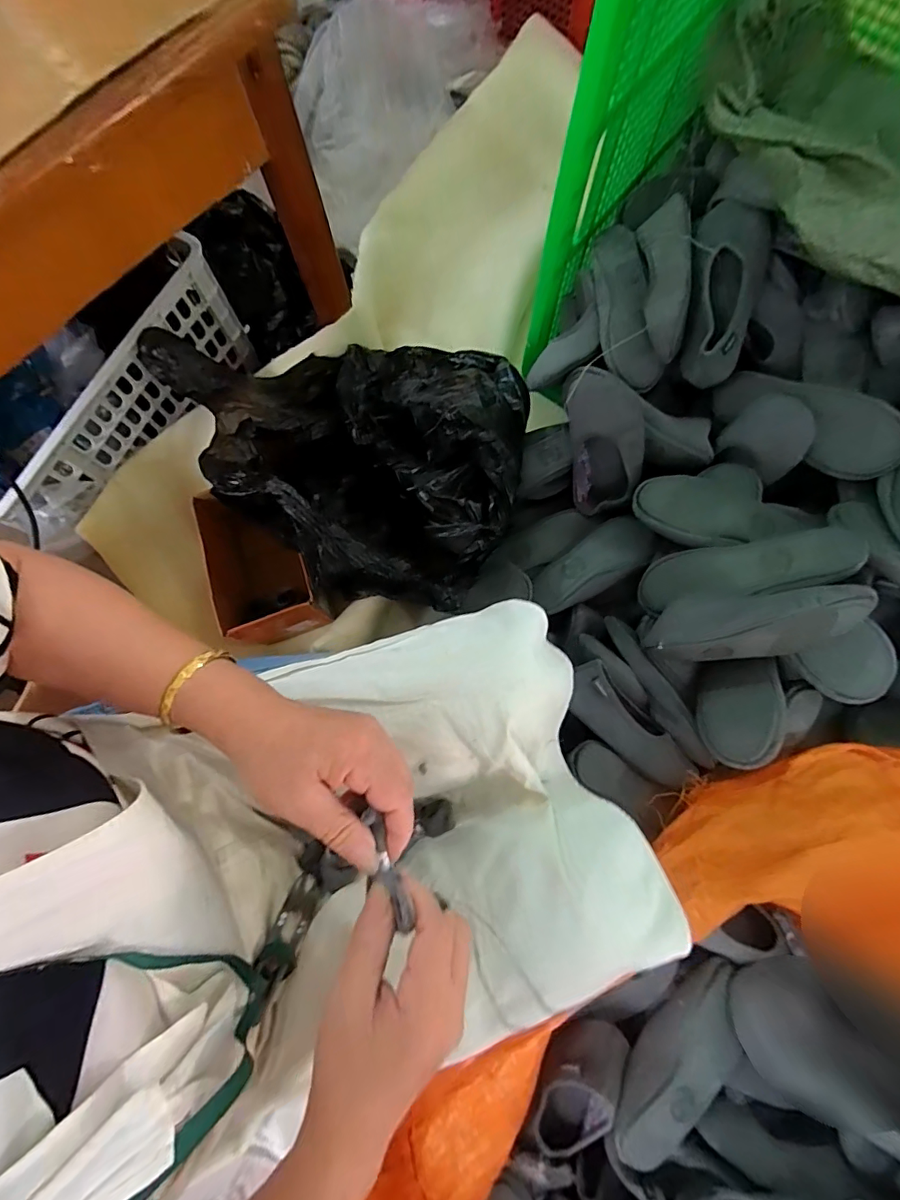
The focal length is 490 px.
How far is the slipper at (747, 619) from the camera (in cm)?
59.1
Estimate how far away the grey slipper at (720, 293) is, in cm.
67.2
